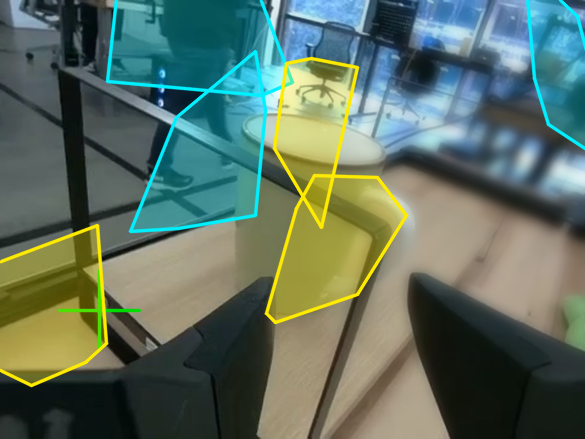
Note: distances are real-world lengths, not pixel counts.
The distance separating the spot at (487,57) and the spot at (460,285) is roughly 3.88 m.
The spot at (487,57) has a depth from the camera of 3.60 m.
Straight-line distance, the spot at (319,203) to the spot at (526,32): 4.23 m.
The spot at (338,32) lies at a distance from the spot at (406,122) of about 1.32 m.
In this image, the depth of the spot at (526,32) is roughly 3.43 m.
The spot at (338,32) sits 4.58 m from the camera.
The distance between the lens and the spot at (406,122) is 4.46 m.
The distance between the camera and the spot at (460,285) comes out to 0.44 m.
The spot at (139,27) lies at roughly 3.23 m from the camera.
